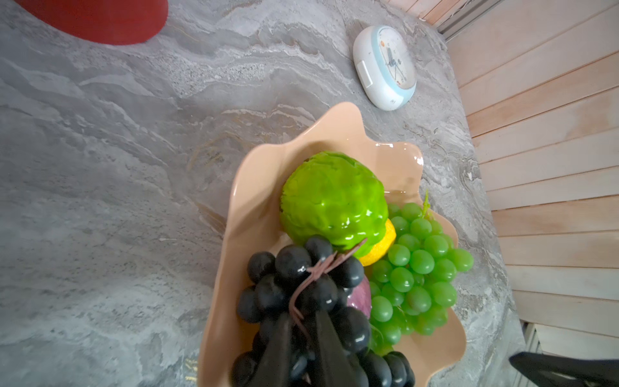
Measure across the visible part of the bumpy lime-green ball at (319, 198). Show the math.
Physical size ~ 6.9 cm
Edge pixels: (282, 190), (387, 213)
Size in the image = sqrt((387 - 282)**2 + (213 - 190)**2) = 107 px
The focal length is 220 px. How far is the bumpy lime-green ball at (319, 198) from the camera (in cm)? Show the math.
Depth = focal length * physical size / size in the image = 220 * 6.9 / 107 = 14.2 cm
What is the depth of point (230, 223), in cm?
11.3
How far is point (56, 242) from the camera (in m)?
0.12
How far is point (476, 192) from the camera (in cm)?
47.3
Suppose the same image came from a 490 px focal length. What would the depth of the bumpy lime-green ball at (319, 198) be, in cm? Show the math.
Depth = focal length * physical size / size in the image = 490 * 6.9 / 107 = 31.6 cm
